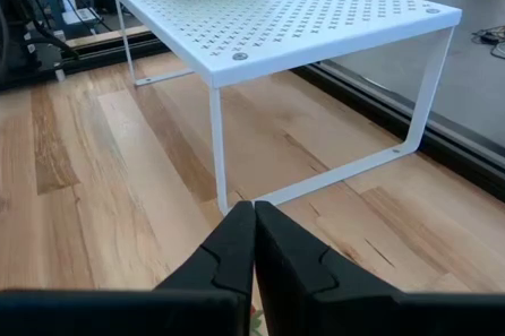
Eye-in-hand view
Move the end effector until it points at the white perforated rack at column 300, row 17 — how far in each direction, sideways and vertical? Roughly is fine. Spell it out.

Right: fifty-five millimetres / up: fifty-four millimetres

How far does the arm still need to advance before the fingertips are even with the white perforated rack? Roughly is fine. Spell it out.

Two hundred twenty-five millimetres

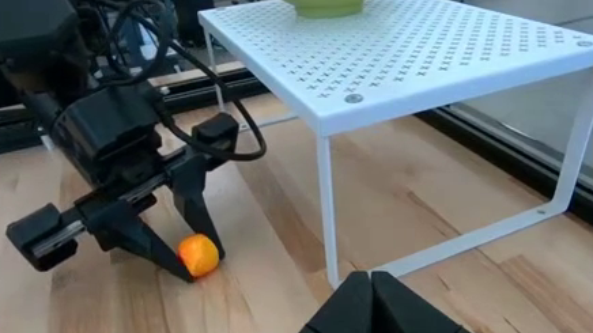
Move the end effector until it points at the white perforated rack at column 426, row 53 — how far in each direction, sideways and vertical? Roughly is fine. Spell it out.

Right: fifty-four millimetres / up: fifty-two millimetres

How far does the arm still need to advance before the fingertips are even with the small round orange fruit? Roughly is fine. Spell it out.

One hundred ninety-nine millimetres

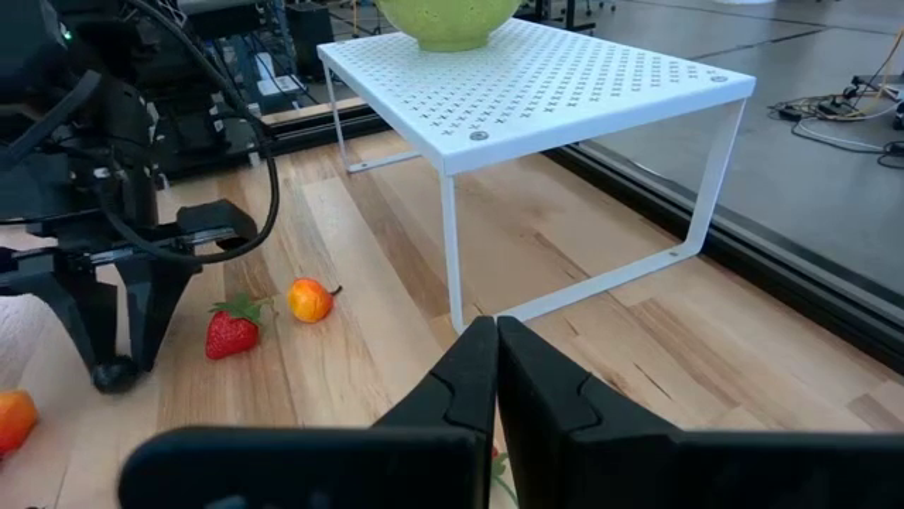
Move the end effector until it points at the white perforated metal stand at column 503, row 101 — how far in each direction, sideways and vertical? Roughly is fine. Spell it out.

Right: nineteen millimetres / up: forty-five millimetres

How far does the arm still need to advance before the fingertips are even with the white perforated metal stand at column 503, row 101? Roughly is fine. Spell it out.

Two hundred four millimetres

